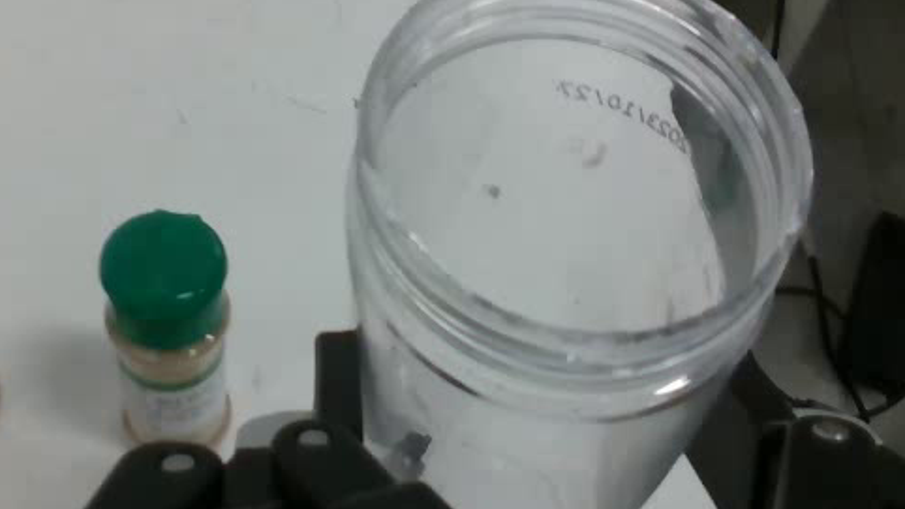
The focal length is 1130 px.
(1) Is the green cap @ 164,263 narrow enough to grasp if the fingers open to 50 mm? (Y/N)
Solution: Y
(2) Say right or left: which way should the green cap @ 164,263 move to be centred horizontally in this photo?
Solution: right
